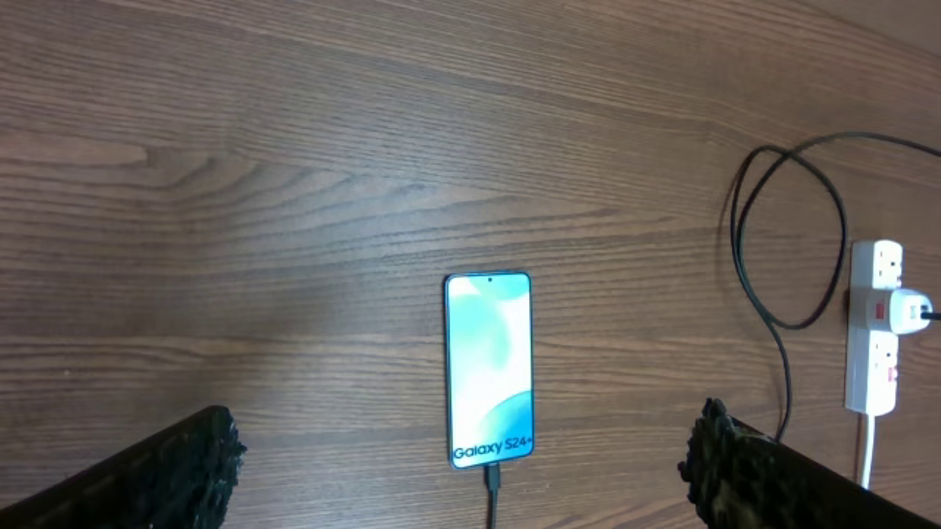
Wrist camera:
How far is the phone from where the picture was taken? (in m) Format: JSON Answer: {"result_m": 0.391}
Need to know how long the phone is before moving on. (in m) Format: JSON Answer: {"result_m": 0.158}
Find the true width of the phone. (in m) Format: JSON Answer: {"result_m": 0.075}
